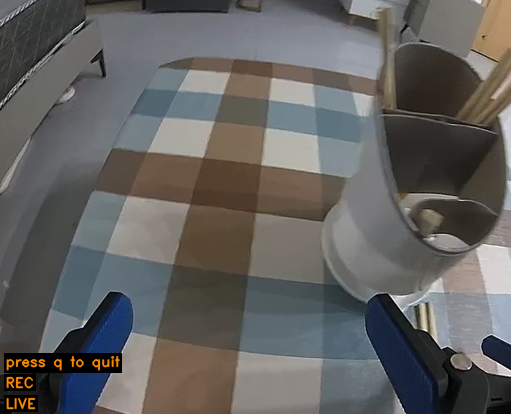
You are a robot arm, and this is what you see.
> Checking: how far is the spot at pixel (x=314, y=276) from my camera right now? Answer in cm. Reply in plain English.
The distance from the camera to the spot at pixel (x=314, y=276) is 26.1 cm.
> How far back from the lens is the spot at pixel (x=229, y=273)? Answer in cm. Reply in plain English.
The camera is separated from the spot at pixel (x=229, y=273) by 25.6 cm.
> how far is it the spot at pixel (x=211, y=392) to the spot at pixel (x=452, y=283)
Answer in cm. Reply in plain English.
From the spot at pixel (x=211, y=392) to the spot at pixel (x=452, y=283) it is 24.6 cm.
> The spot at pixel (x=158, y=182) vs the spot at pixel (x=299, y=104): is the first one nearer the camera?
yes
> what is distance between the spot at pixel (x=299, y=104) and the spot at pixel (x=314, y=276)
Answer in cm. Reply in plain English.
Straight-line distance, the spot at pixel (x=299, y=104) to the spot at pixel (x=314, y=276): 25.1 cm.
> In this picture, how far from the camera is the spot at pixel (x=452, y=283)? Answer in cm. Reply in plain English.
The spot at pixel (x=452, y=283) is at a depth of 26.6 cm.
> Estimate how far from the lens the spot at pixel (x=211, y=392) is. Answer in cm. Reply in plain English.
Along the camera's viewing axis, the spot at pixel (x=211, y=392) is 19.5 cm out.
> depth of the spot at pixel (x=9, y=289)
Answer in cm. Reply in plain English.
The picture puts the spot at pixel (x=9, y=289) at a depth of 53.3 cm.
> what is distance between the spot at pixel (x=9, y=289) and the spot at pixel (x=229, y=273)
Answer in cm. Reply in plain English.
Going straight from the spot at pixel (x=9, y=289) to the spot at pixel (x=229, y=273) covers 60.7 cm.
